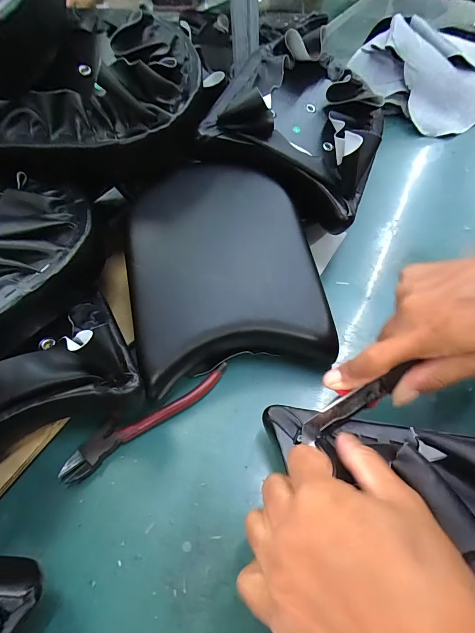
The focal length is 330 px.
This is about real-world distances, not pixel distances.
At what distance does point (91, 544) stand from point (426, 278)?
0.298m

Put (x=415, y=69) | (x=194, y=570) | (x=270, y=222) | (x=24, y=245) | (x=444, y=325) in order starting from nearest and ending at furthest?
(x=444, y=325) < (x=194, y=570) < (x=24, y=245) < (x=270, y=222) < (x=415, y=69)

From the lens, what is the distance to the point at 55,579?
8.66 inches

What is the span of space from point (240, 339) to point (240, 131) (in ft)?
0.653

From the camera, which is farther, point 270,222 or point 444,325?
point 270,222

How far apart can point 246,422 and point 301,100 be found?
0.341 meters

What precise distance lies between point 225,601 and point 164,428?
123 millimetres

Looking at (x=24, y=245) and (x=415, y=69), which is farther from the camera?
(x=415, y=69)

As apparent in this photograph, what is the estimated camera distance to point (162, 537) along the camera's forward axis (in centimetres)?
23.3

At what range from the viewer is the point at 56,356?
245 millimetres

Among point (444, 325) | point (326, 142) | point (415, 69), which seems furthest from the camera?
point (415, 69)

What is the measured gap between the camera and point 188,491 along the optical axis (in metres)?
0.249

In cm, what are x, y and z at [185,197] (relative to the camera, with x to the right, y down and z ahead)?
(-5.1, -11.7, 32.2)

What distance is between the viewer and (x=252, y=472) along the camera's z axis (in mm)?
256

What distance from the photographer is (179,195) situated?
32.2 cm

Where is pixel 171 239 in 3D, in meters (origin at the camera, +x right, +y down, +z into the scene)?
(-0.062, -0.072, 0.307)

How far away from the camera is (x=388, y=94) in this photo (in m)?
0.604

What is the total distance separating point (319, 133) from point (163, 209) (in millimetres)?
189

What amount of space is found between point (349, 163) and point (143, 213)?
0.209 m

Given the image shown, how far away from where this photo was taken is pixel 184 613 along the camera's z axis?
8.19 inches

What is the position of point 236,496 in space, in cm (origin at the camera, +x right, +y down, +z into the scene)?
(-0.1, 13.5, 24.6)

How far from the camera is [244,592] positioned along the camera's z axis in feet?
0.556

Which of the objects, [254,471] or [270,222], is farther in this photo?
[270,222]
